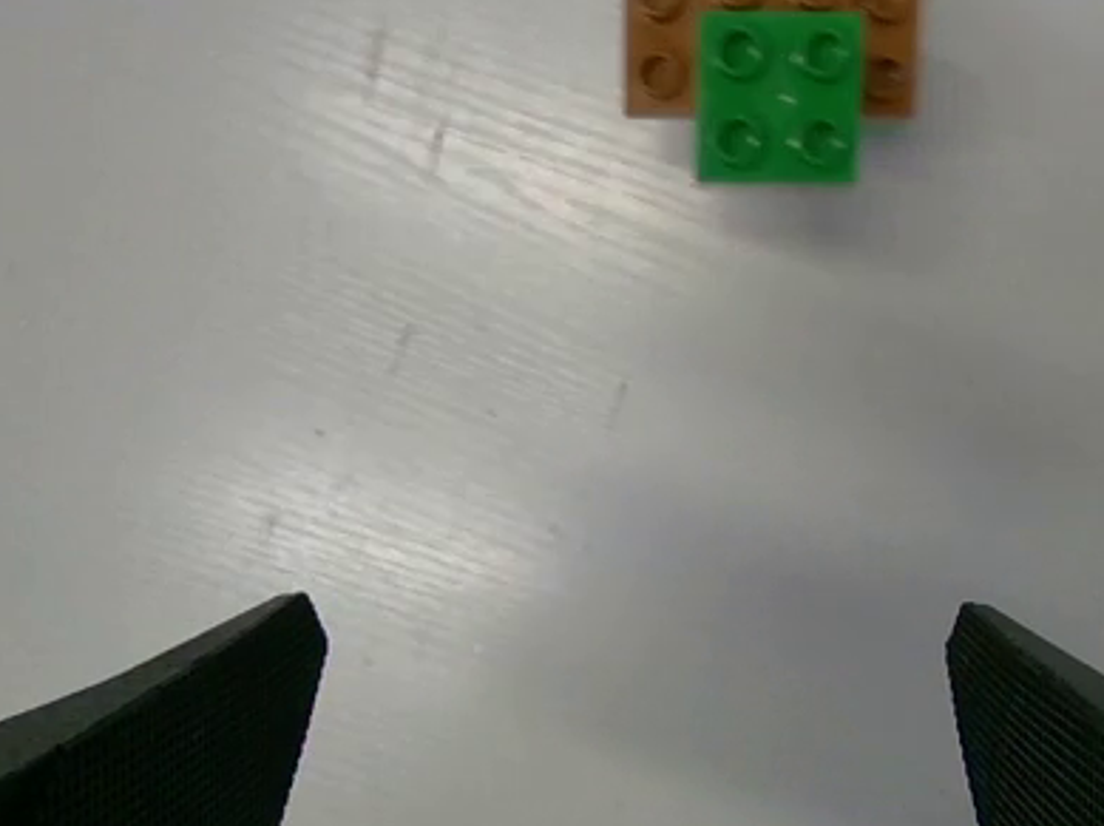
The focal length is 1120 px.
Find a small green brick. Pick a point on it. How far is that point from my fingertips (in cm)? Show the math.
Where the fingertips would meet: pixel (630, 622), depth ≈ 14.9 cm
Small green brick: pixel (776, 69), depth ≈ 21.0 cm
Ahead = object depth - fingertip depth = 21.0 - 14.9 = 6.1 cm
Right of the fingertips ≈ 2.5 cm
Down from the fingertips ≈ -9.7 cm
Total distance = sqrt(ahead^2 + right^2 + down^2) = sqrt(6.1^2 + 2.5^2 + (-9.7)^2) = 11.7 cm
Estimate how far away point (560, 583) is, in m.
0.33
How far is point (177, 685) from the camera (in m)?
0.11
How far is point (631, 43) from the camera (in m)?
0.24
